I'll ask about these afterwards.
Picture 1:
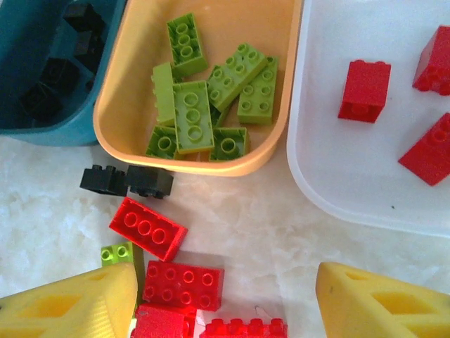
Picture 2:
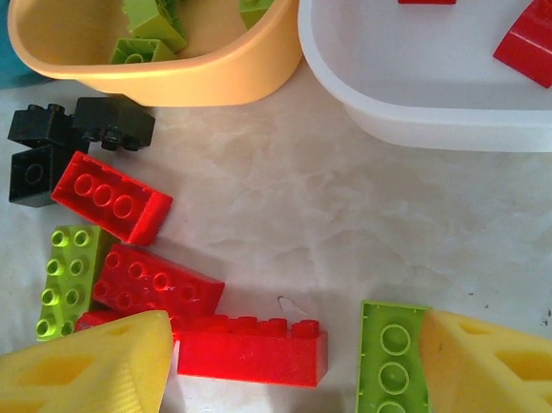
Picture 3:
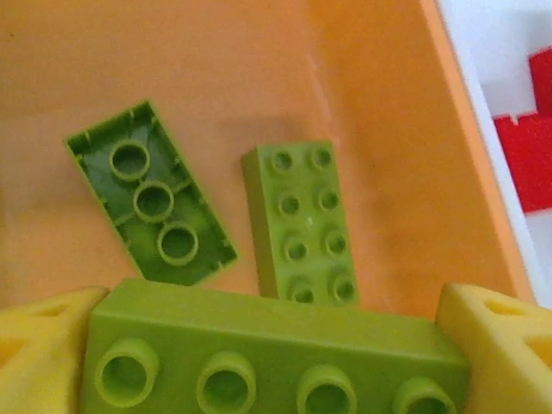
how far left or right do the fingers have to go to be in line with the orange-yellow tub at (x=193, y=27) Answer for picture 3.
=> Left 3.2 centimeters
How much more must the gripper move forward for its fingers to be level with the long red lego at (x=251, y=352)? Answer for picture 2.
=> 4.6 centimeters
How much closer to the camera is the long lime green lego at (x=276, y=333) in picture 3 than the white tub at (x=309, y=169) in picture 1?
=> 17.0 centimeters
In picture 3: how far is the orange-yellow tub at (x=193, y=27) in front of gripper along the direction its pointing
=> 12.6 centimeters
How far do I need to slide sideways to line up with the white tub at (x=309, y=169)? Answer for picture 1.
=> Right 7.5 centimeters
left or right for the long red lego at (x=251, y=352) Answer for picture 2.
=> Left
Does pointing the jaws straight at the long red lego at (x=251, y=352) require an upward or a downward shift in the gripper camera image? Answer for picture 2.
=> Down
